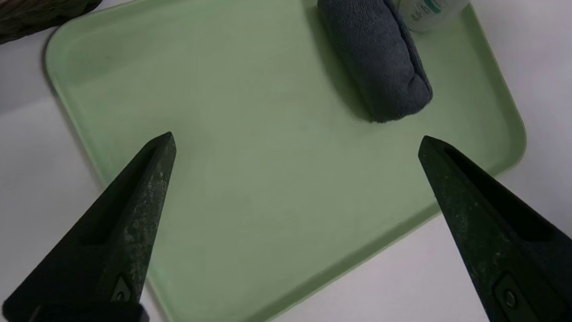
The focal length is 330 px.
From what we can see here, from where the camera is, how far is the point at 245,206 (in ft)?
0.876

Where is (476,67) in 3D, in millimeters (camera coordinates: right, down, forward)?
(198, -97, 348)

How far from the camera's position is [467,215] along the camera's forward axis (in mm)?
97

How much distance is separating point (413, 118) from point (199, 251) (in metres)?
0.230

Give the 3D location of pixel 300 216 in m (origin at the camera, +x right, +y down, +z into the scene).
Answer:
(0.012, 0.046, 0.280)

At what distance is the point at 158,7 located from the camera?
256mm

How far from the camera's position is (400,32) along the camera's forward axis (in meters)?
0.268

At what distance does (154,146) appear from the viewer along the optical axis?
0.111 metres

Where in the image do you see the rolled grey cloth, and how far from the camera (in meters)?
[376, 48], 0.260 meters

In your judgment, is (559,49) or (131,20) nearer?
(131,20)

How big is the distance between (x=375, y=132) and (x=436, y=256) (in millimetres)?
133

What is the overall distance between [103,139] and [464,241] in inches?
9.41

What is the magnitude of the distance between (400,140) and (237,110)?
15.6 centimetres

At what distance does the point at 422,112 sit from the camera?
324 millimetres

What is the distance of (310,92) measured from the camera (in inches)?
11.43

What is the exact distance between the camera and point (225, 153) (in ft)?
0.869

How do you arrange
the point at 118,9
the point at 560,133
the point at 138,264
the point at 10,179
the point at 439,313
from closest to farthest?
the point at 138,264
the point at 10,179
the point at 118,9
the point at 439,313
the point at 560,133

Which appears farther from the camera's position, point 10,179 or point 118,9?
point 118,9
